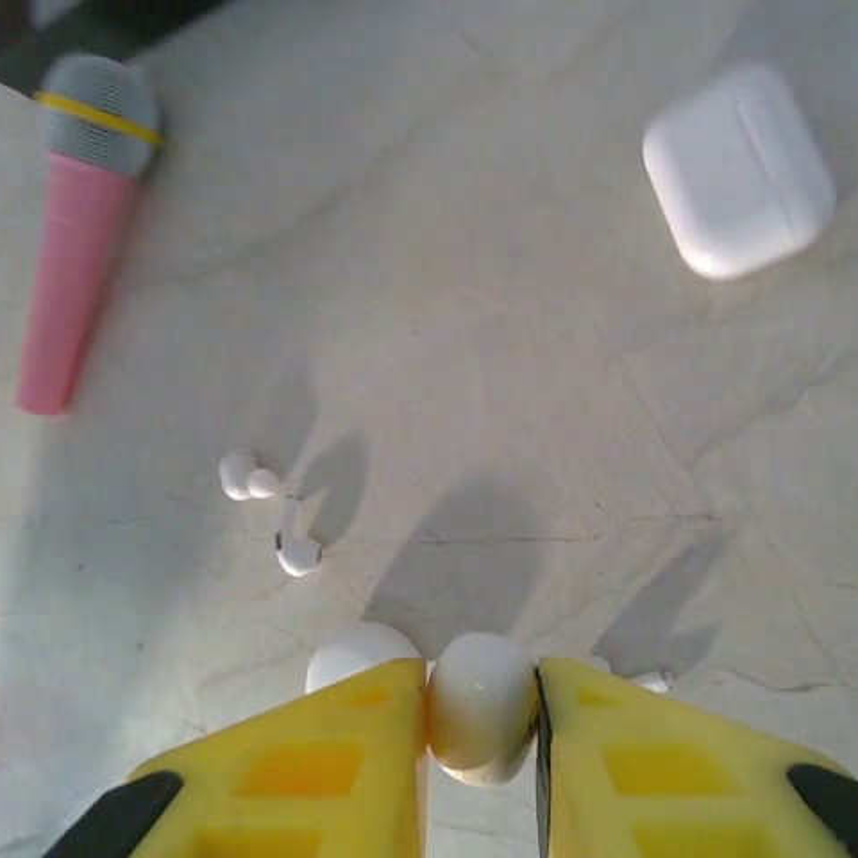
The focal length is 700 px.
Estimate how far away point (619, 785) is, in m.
0.06
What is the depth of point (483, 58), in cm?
27.0
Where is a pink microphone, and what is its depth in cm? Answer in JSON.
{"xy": [99, 108], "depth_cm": 32.1}
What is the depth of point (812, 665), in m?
0.20
